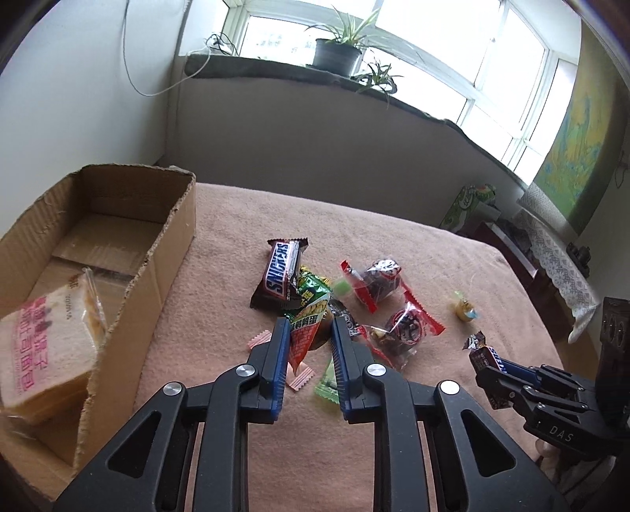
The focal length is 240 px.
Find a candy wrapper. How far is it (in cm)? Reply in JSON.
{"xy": [381, 279], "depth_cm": 21.0}
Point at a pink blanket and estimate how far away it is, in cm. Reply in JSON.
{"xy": [311, 461], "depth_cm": 11.3}
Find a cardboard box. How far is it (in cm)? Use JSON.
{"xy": [121, 221], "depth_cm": 20.2}
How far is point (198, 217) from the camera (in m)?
0.247
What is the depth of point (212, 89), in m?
0.508
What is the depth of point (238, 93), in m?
0.531
